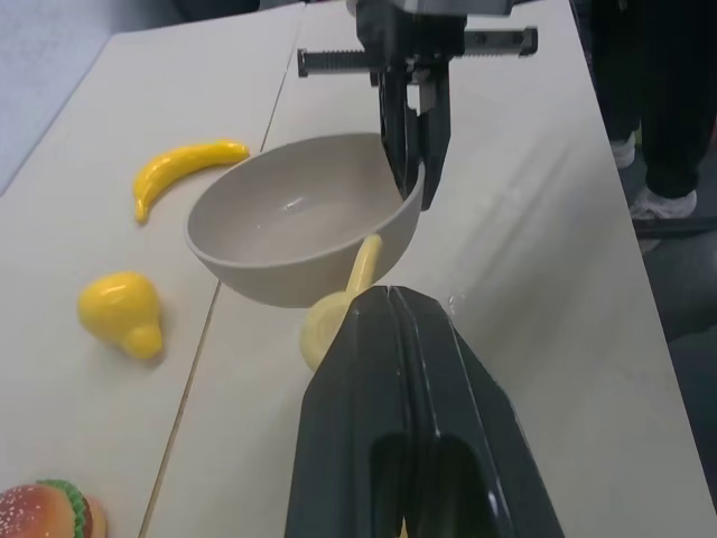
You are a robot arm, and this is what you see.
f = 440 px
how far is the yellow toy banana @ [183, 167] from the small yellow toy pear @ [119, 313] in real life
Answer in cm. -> 20.0 cm.
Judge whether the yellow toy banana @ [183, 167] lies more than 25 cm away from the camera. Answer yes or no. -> Yes.
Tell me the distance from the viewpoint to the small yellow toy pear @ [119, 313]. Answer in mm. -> 342 mm.
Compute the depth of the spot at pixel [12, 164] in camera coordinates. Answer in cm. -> 62.1 cm.
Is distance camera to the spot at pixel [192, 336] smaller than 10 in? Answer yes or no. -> No.
